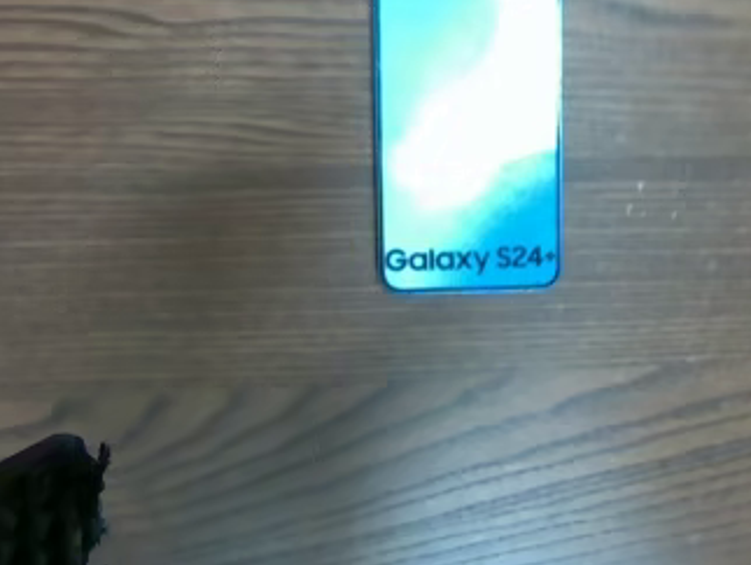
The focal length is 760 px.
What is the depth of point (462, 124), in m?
0.311
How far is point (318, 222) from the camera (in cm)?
31.3
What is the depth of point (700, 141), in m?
0.326
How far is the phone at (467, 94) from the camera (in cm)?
31.4
